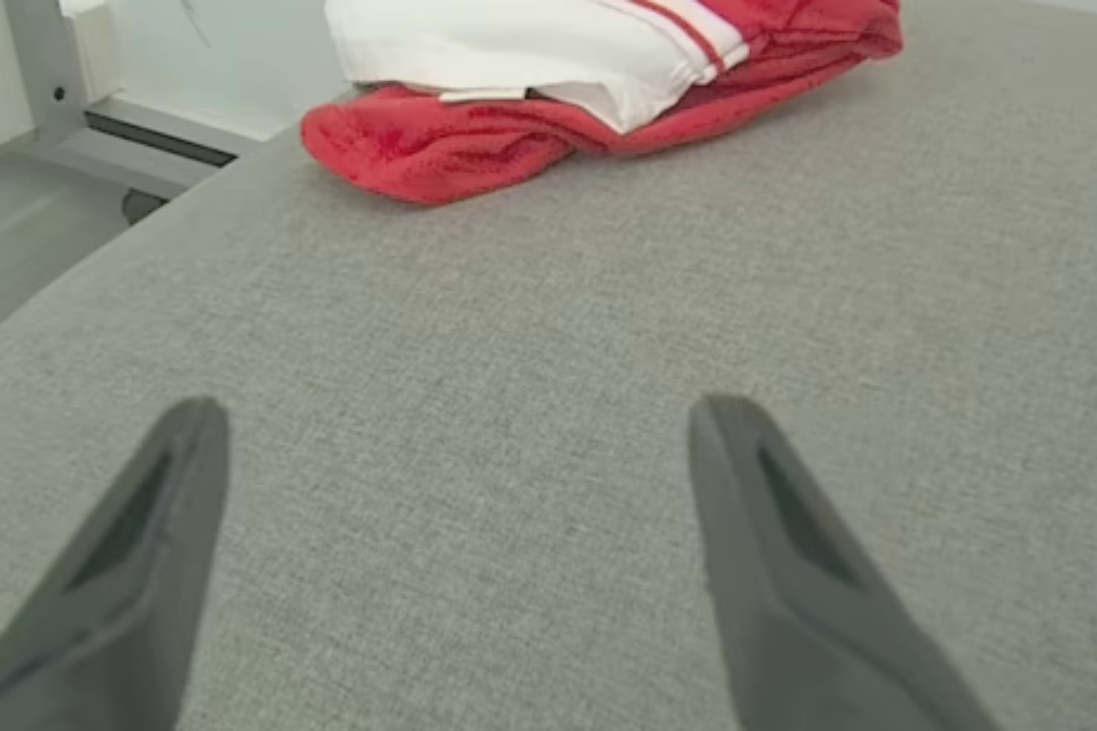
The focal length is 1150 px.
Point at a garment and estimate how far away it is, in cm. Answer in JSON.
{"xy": [637, 10], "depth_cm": 37.1}
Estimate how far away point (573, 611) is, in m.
0.247
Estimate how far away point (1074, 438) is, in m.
0.266
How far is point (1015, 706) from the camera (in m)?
0.222
